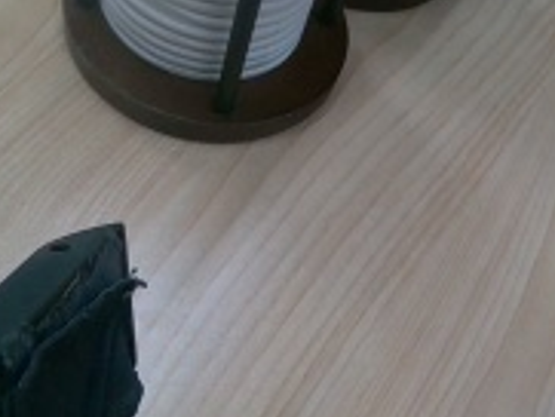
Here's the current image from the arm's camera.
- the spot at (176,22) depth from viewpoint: 0.219 meters
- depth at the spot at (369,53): 0.282 meters
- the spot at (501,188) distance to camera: 0.259 meters
